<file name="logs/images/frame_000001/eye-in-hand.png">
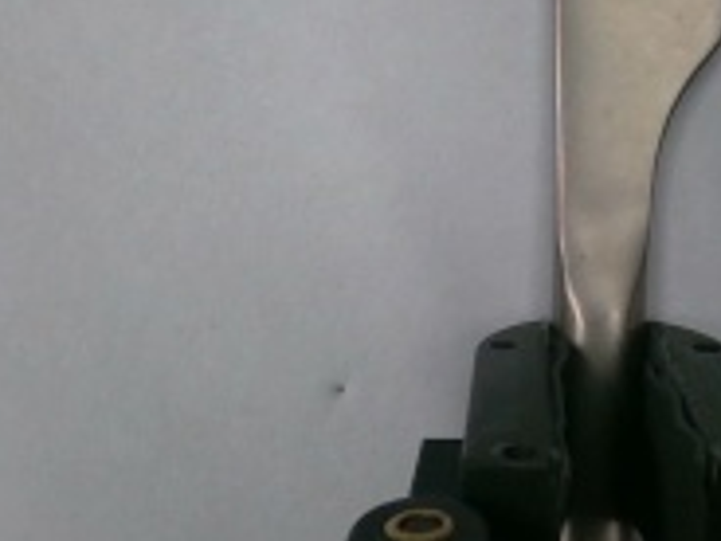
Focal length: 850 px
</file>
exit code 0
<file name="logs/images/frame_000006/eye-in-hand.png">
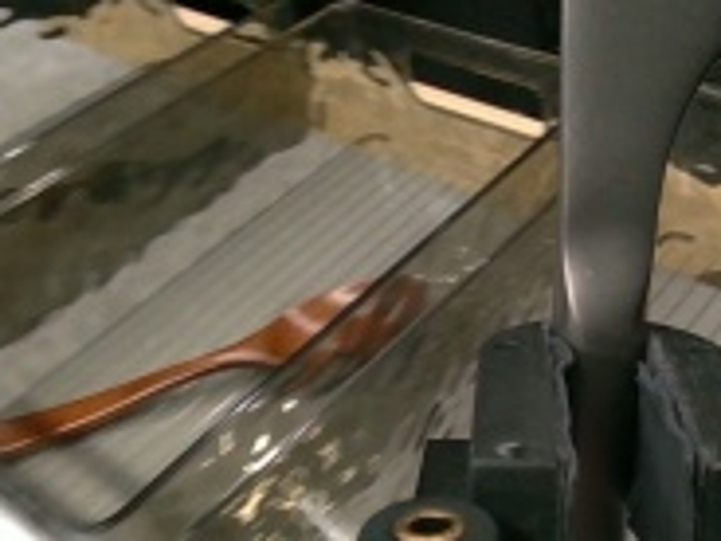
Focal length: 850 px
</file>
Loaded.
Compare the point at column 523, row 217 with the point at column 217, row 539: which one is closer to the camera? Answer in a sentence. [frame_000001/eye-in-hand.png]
Of the point at column 523, row 217 and the point at column 217, row 539, the shallower in depth is the point at column 523, row 217.

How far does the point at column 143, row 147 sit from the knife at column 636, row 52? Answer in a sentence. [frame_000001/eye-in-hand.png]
Taking depth into account, the knife at column 636, row 52 and the point at column 143, row 147 are 6.1 centimeters apart.

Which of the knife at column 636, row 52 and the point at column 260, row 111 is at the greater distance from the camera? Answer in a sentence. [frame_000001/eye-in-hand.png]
Between the knife at column 636, row 52 and the point at column 260, row 111, the object deeper in the scene is the point at column 260, row 111.

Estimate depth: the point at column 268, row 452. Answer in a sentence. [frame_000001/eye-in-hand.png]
The distance between the camera and the point at column 268, row 452 comes out to 11.1 centimeters.

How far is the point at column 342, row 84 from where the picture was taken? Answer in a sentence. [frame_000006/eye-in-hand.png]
The z-distance from the camera to the point at column 342, row 84 is 45.6 centimeters.

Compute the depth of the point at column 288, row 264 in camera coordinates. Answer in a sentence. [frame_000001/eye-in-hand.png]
Measured from the camera, the point at column 288, row 264 is 11.0 centimeters away.

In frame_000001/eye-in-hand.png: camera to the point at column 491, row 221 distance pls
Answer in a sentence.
From the lens, the point at column 491, row 221 is about 9.8 centimeters away.

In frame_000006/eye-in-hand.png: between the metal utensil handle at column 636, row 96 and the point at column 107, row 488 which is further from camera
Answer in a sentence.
Between the metal utensil handle at column 636, row 96 and the point at column 107, row 488, the one lying at greater depth is the point at column 107, row 488.

